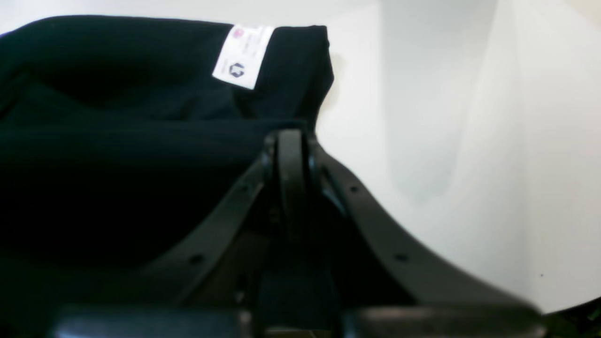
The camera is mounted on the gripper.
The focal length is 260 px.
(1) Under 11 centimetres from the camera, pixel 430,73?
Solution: No
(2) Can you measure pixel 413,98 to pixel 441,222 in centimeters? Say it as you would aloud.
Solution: Eleven centimetres
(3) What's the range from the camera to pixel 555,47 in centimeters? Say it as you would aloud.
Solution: Twenty-eight centimetres
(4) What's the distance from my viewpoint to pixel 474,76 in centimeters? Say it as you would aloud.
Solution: Twenty-five centimetres
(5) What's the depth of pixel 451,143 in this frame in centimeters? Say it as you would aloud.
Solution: Twenty-three centimetres
